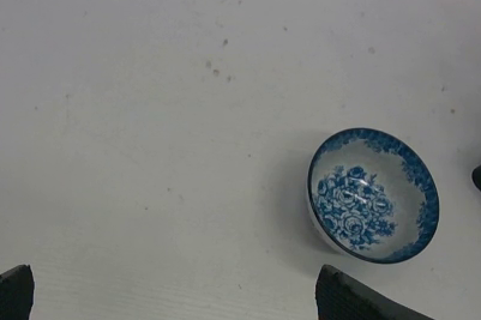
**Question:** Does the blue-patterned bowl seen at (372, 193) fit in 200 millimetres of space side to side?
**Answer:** yes

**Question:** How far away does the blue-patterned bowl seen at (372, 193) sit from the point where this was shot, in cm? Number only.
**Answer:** 42.8

